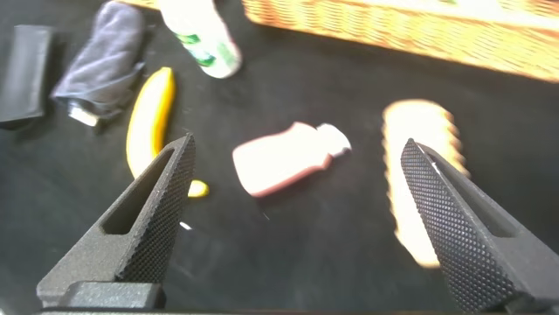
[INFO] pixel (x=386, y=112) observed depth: 30.3 cm.
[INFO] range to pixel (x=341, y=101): 31.9 cm.
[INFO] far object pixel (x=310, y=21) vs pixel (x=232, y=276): Pixel (x=310, y=21).
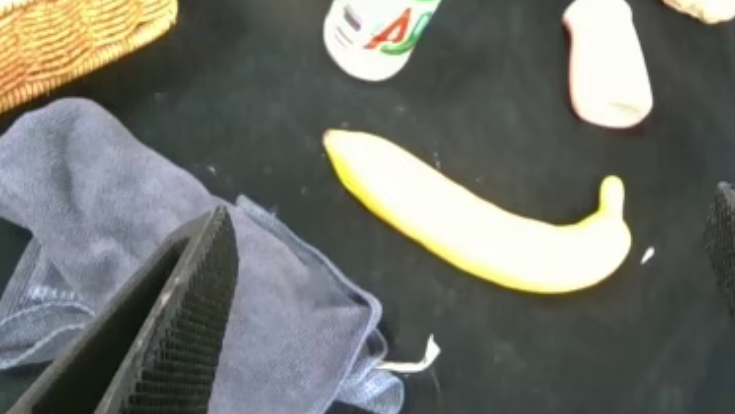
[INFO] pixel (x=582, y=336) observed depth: 34.1 cm.
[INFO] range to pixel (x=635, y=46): 41.7 cm.
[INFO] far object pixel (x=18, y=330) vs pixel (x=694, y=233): Pixel (x=694, y=233).
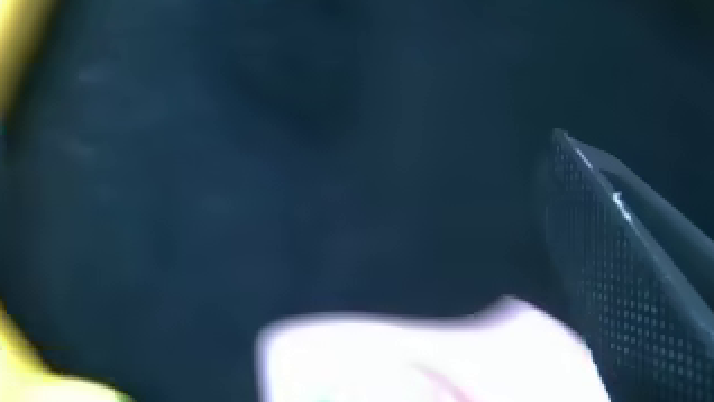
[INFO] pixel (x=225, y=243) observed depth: 23.7 cm.
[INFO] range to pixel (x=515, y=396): 20.5 cm.
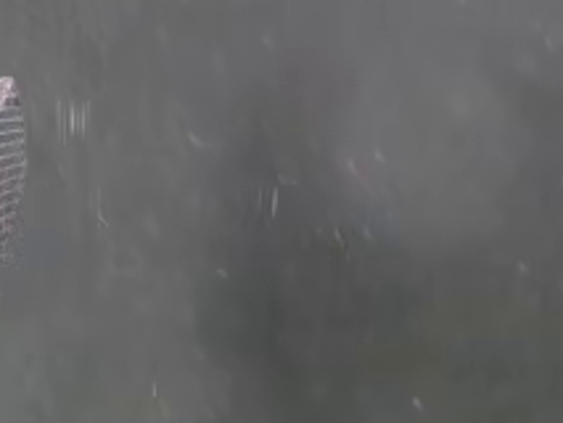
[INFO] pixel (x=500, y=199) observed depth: 21.7 cm.
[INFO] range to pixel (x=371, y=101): 21.8 cm.
